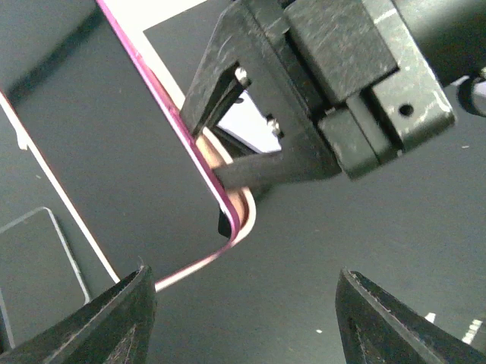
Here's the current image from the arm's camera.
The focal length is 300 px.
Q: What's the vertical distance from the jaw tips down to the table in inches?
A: 7.5
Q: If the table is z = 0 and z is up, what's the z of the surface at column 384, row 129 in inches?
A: 9.1
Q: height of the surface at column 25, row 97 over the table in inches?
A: 8.3
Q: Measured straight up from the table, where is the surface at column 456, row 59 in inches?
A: 9.3
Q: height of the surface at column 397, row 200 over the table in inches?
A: 0.0
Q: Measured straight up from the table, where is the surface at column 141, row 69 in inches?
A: 8.7
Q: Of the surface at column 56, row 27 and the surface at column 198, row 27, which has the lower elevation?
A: surface at column 198, row 27
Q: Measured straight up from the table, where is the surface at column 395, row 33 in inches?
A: 9.9
